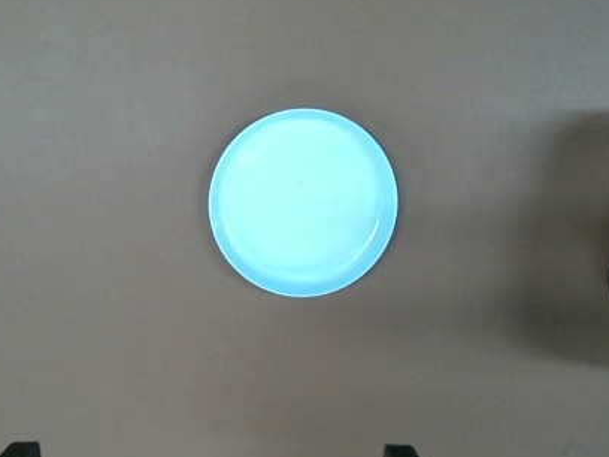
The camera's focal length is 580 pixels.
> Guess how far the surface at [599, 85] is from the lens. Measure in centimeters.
Close to 59.9 centimeters.
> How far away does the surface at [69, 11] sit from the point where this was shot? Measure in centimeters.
Around 56.1 centimeters.
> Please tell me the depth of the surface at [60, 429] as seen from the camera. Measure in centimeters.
61.0 centimeters from the camera.
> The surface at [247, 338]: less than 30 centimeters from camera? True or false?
false
